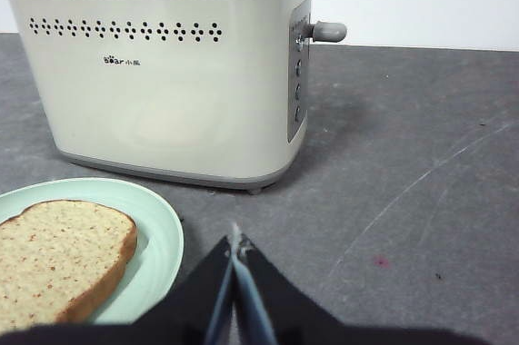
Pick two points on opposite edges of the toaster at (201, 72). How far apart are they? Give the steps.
Real size ≈ 24.3 cm
Edges: (35, 82), (306, 67)
Size in the image = √((306 - 35)² + (82 - 67)²) = 271 px
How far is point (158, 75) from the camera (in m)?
0.318
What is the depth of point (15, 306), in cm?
24.4
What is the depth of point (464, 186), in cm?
36.3
